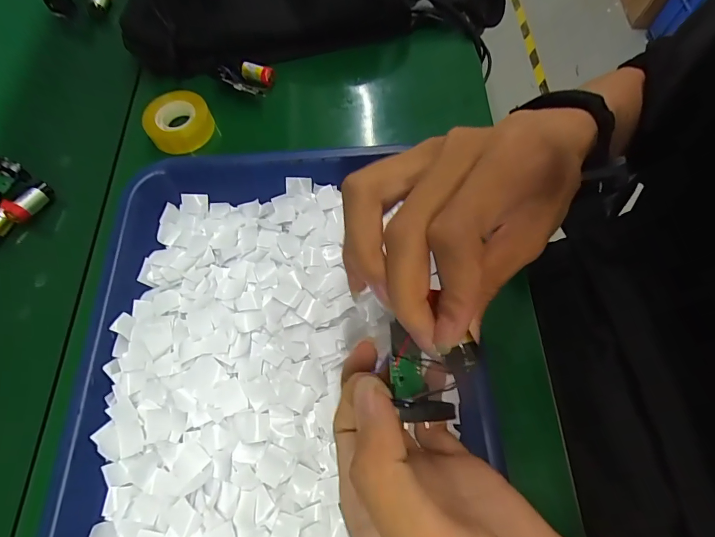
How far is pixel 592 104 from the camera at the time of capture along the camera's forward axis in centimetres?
23.0

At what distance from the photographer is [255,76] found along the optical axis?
1.205 ft

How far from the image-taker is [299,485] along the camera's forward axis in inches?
9.00

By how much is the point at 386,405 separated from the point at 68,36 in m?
0.542

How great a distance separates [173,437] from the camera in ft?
0.765

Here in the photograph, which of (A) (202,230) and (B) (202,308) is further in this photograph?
(A) (202,230)

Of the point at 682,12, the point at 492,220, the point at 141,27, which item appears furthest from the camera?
the point at 682,12

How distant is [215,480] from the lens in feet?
0.752

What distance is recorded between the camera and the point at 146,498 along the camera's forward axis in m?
0.229

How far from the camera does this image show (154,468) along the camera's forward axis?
0.233m

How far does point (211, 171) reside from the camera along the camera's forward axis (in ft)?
0.992

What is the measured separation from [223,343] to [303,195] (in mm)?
131

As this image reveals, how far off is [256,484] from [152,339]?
114mm

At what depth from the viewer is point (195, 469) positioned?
0.764 ft

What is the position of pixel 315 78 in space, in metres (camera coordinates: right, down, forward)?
(-0.046, -0.211, 0.423)

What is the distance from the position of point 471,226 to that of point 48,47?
21.44 inches

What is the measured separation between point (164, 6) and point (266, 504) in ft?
1.389

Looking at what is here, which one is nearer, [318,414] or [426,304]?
[426,304]

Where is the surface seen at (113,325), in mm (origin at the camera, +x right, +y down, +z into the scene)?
(-161, 38, 251)

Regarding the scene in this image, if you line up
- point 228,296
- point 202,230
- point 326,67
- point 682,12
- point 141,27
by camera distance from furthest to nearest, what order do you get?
point 682,12 > point 326,67 > point 141,27 > point 202,230 > point 228,296

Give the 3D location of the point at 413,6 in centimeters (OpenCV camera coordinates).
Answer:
(5.8, -27.2, 39.7)

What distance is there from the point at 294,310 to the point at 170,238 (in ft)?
0.421

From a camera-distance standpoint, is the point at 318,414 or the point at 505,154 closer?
the point at 505,154
